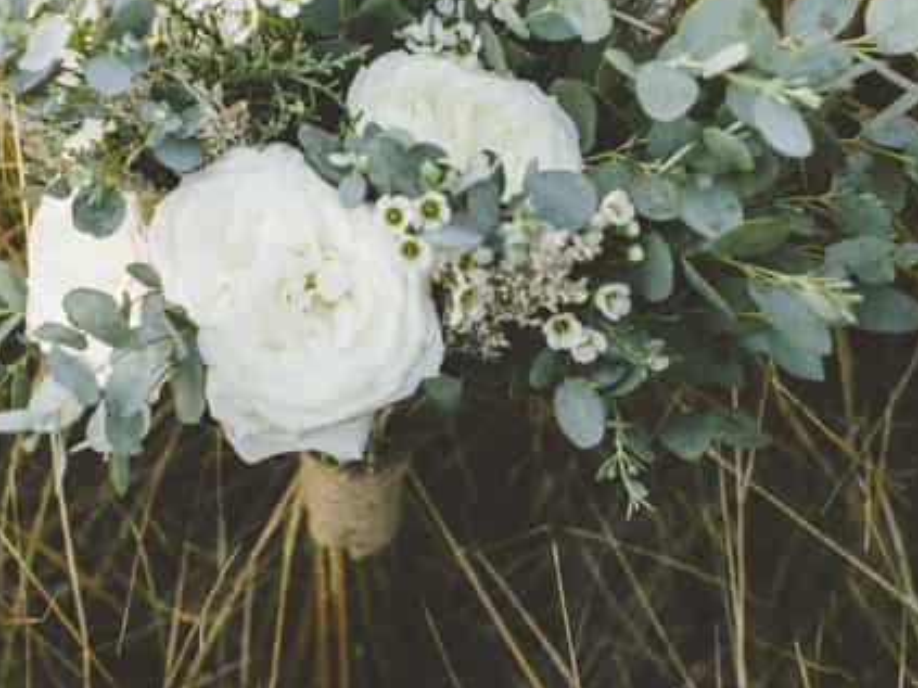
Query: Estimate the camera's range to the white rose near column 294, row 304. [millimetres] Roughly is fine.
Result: approx. 536 mm
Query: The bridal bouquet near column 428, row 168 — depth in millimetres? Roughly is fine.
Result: approx. 528 mm
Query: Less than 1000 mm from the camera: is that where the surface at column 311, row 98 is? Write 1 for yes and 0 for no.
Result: 1
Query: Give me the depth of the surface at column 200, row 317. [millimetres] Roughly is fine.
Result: approx. 534 mm
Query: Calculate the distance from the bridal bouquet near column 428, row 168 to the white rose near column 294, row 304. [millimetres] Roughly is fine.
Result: approx. 63 mm
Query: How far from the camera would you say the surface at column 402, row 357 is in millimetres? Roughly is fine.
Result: approx. 522 mm
